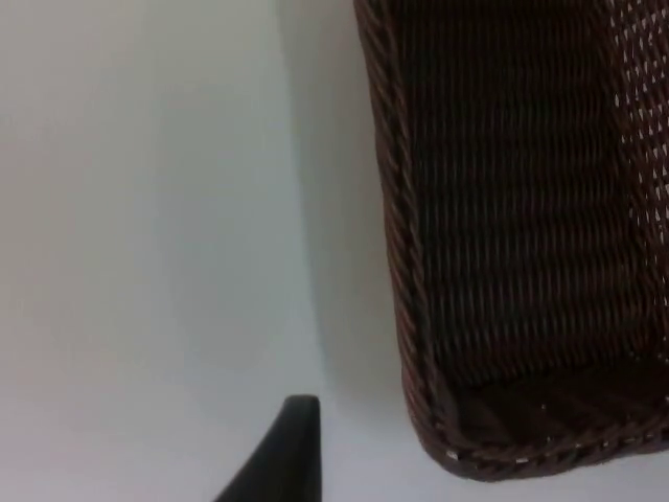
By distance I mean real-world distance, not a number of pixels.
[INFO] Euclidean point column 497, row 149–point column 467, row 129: 2.0 centimeters.
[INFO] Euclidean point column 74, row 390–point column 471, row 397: 18.9 centimeters.
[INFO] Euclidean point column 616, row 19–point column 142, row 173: 27.7 centimeters.
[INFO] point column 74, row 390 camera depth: 30.0 centimeters.
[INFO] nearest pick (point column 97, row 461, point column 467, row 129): Point column 97, row 461.
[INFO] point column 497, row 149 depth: 35.6 centimeters.
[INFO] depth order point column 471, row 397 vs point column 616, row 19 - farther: Point column 616, row 19.
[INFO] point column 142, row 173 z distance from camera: 32.5 centimeters.
